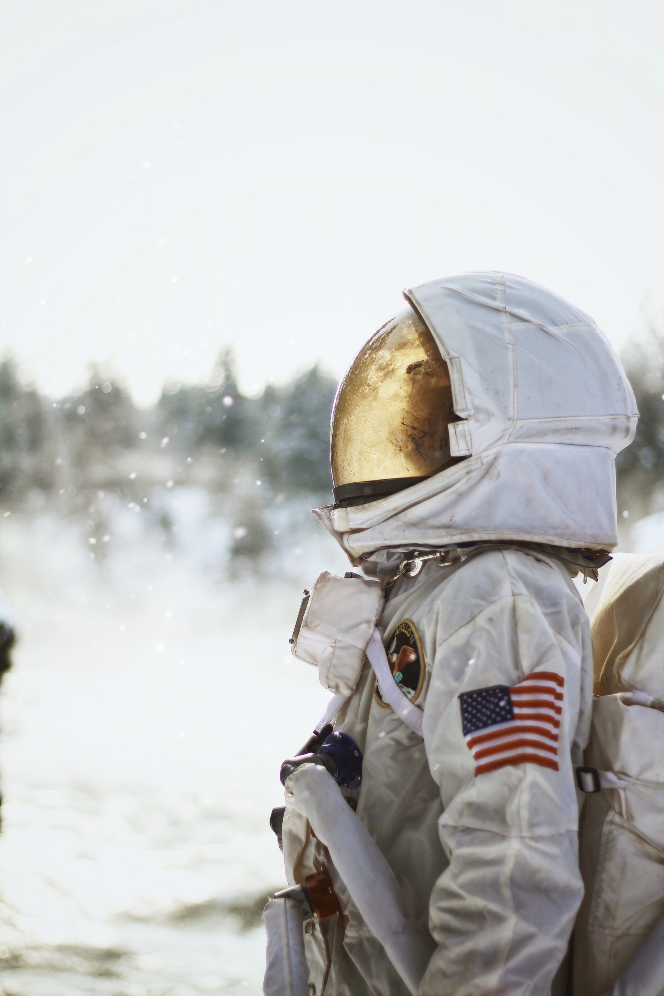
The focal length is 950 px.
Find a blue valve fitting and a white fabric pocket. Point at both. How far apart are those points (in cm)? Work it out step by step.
Blue valve fitting: at (330, 760), depth ~ 115.4 cm
White fabric pocket: at (339, 628), depth ~ 121.0 cm
Offset across the image ~ 15.2 cm
Depth offset = 121.0 - 115.4 = 5.6 cm
Straight-line distance = sqrt(offset across the image**2 + depth offset**2) = sqrt(15.2**2 + 5.6**2) = 16.2 cm
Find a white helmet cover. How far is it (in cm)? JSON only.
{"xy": [512, 426], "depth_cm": 114.6}
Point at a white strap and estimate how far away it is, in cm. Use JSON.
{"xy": [391, 685], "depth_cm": 114.6}
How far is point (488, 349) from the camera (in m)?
1.165
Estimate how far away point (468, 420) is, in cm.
114.8
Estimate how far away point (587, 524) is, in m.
1.178
